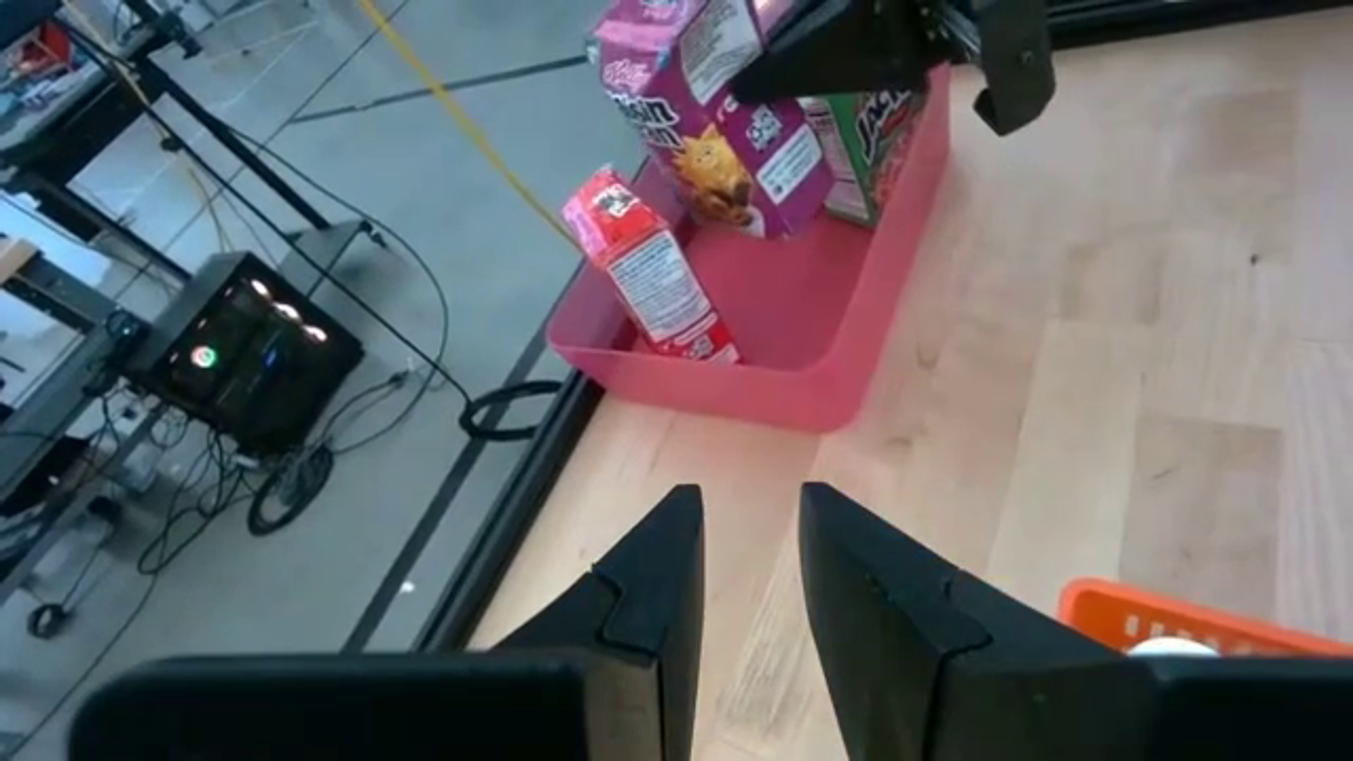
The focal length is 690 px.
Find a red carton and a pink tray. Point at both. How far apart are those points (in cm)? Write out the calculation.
Red carton: pixel (622, 231), depth ≈ 33.6 cm
Pink tray: pixel (806, 292), depth ≈ 43.2 cm
Offset in the image plane ≈ 10.9 cm
Depth offset = 43.2 − 33.6 = 9.6 cm
Straight-line distance = √(offset in the image plane² + depth offset²) = √(10.9² + 9.6²) = 14.5 cm
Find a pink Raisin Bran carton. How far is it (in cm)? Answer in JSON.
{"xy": [740, 151], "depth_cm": 32.3}
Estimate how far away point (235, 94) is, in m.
5.029
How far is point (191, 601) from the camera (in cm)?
196.2
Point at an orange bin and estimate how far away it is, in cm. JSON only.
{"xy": [1110, 611], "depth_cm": 21.8}
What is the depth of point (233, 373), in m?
2.067
